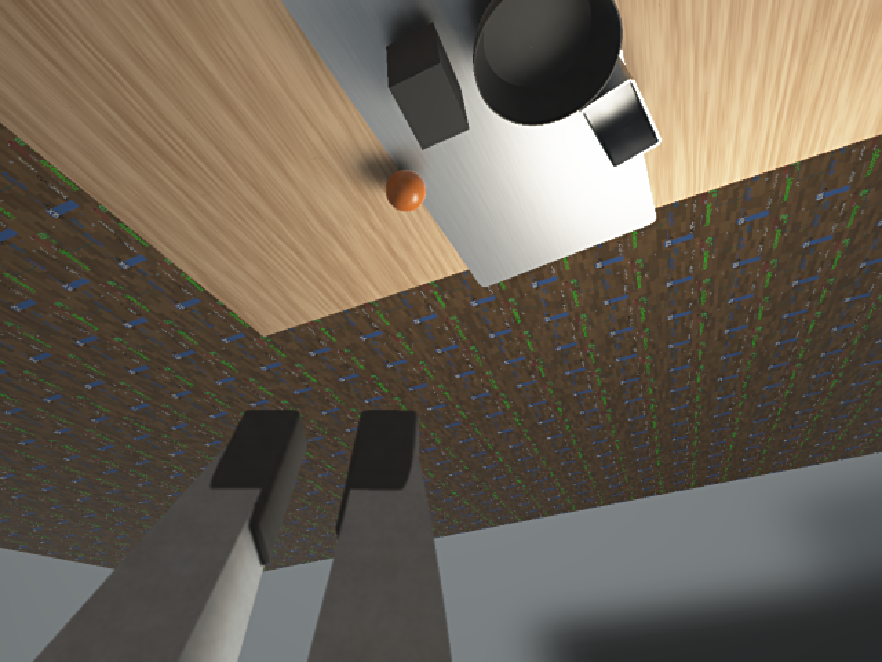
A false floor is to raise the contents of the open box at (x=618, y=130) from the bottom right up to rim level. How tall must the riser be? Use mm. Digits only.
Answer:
42
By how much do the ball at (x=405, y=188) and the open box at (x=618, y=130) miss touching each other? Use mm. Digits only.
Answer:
153
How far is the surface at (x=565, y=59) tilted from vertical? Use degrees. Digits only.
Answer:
89
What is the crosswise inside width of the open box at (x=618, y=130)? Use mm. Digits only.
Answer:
43
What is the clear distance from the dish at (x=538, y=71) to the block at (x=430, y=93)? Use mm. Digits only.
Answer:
16
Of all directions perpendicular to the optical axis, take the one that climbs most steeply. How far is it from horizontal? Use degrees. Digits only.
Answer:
54
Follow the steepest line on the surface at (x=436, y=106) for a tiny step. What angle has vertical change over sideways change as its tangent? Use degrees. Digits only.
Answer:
0
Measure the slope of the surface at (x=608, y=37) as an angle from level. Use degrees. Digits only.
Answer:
75
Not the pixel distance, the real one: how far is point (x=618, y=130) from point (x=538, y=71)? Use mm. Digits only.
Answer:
110
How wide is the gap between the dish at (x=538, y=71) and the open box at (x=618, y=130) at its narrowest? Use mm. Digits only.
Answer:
4
